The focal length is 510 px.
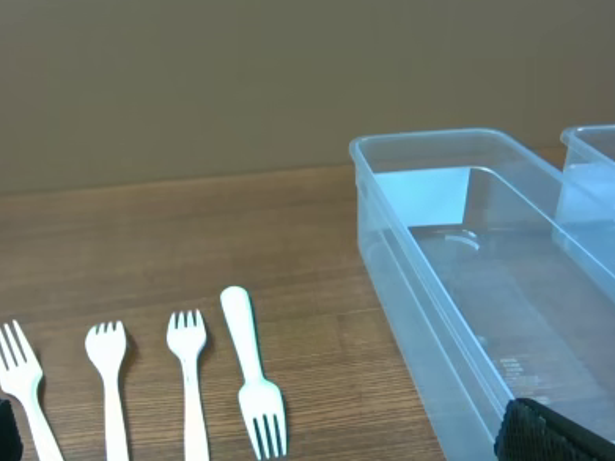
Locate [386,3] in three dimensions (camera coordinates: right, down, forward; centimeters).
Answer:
(8.3, -24.2, 55.9)

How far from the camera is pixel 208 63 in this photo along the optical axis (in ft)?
1.827

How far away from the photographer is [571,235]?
38.9 cm

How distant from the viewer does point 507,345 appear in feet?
1.194

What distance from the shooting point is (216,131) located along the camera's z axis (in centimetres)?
59.8

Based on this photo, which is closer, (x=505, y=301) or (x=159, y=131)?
(x=505, y=301)

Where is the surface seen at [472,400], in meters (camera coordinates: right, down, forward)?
(0.071, 0.074, 0.227)

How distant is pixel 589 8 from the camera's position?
1.974 feet

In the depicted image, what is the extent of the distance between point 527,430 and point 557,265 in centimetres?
36.5

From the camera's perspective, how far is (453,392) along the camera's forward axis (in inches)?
10.40

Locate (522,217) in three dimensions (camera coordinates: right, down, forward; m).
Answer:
(0.175, -0.010, 0.435)

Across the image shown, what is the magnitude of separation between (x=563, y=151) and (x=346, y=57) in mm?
303

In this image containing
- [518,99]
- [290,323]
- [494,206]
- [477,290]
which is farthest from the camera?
[518,99]

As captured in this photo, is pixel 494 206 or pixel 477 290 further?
pixel 494 206

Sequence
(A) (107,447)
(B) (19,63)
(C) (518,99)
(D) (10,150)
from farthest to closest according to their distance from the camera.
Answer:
(C) (518,99) > (D) (10,150) > (B) (19,63) > (A) (107,447)

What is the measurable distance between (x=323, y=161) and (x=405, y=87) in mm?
128

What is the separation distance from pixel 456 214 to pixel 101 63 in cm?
39.8

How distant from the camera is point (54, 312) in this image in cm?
39.4

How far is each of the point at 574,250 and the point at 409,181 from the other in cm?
13.8

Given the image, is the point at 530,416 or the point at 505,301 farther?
the point at 505,301

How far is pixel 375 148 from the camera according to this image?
0.440 metres

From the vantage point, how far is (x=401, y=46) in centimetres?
58.6

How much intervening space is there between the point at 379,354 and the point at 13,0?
486 millimetres
